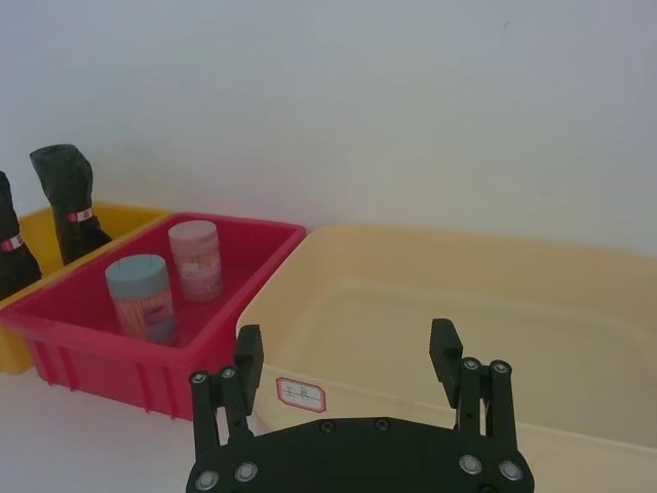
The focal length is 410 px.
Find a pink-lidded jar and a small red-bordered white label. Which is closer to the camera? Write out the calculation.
Pink-lidded jar: at (192, 238), depth ≈ 40.8 cm
Small red-bordered white label: at (306, 395), depth ≈ 24.1 cm
Comparison: 24.1 < 40.8
Closer to the camera: small red-bordered white label
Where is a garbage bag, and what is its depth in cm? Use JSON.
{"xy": [63, 168], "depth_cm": 41.2}
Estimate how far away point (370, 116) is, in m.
0.410
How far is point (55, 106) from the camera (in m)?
0.506
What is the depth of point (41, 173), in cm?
40.9
